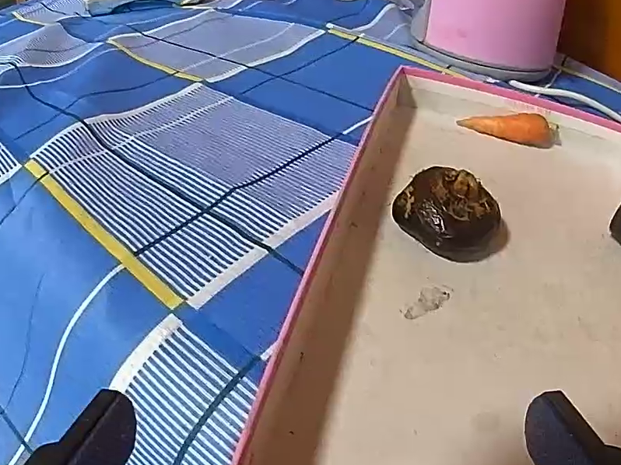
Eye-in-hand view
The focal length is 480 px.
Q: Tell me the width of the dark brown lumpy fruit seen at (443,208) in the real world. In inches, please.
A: I'd put it at 1.8in.
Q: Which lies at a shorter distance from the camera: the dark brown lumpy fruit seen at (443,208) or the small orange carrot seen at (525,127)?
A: The dark brown lumpy fruit is closer to the camera.
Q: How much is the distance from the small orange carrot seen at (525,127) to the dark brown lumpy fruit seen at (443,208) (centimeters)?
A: About 13.8cm, straight-line.
